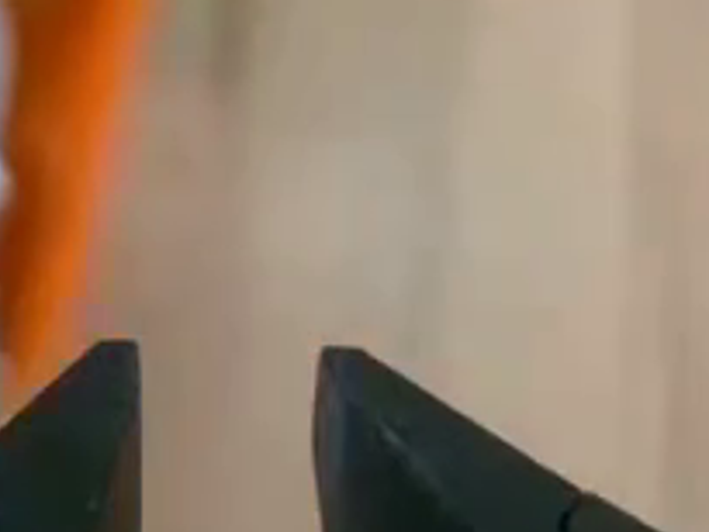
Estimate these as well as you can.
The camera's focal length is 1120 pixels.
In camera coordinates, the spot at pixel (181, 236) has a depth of 23.6 cm.
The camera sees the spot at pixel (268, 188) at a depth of 24.4 cm.
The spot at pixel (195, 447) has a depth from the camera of 22.7 cm.
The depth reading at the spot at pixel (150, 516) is 22.1 cm.
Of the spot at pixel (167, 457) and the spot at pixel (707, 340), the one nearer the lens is the spot at pixel (167, 457).
